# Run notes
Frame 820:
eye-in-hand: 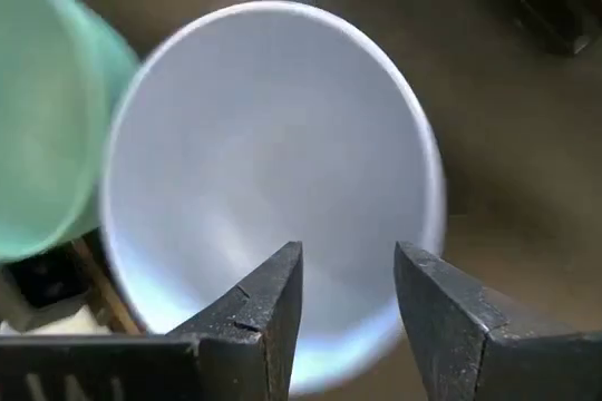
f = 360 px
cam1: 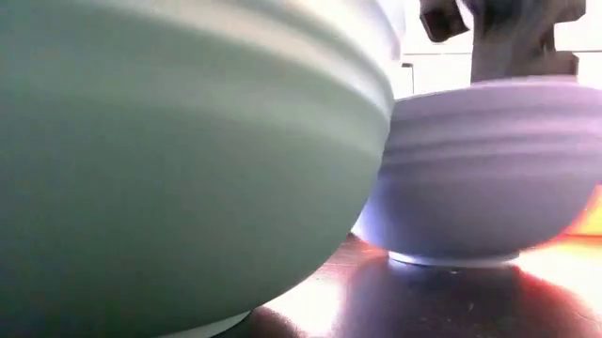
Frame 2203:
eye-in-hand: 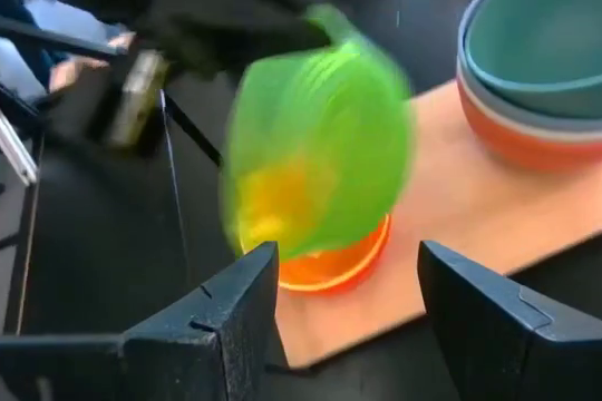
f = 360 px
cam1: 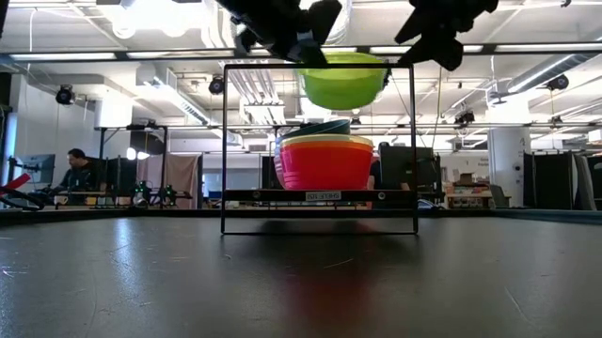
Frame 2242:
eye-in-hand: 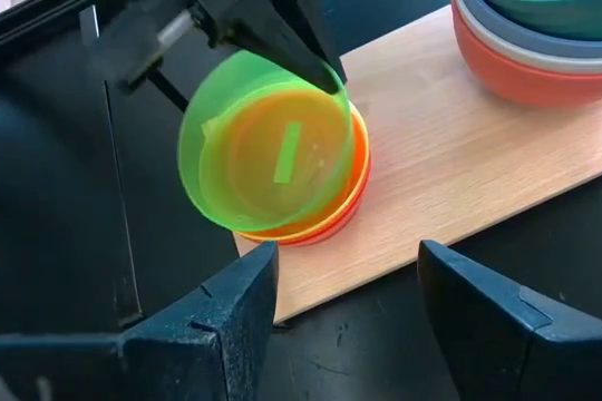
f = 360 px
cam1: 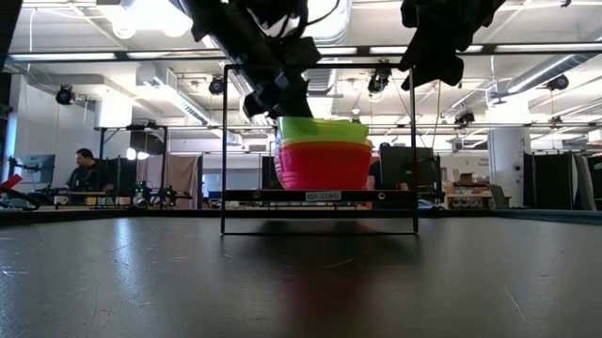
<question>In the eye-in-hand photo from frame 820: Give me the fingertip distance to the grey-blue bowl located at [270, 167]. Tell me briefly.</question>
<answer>Around 0.109 m to the grey-blue bowl located at [270, 167].</answer>
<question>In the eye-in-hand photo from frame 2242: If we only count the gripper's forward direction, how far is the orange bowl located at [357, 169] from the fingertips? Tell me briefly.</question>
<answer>0.131 m more.</answer>
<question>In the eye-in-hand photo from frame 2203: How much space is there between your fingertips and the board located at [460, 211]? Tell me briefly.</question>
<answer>I estimate 0.229 m.</answer>
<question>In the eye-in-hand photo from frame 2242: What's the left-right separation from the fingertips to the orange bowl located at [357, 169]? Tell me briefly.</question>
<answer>Estimate: 0.012 m right.</answer>
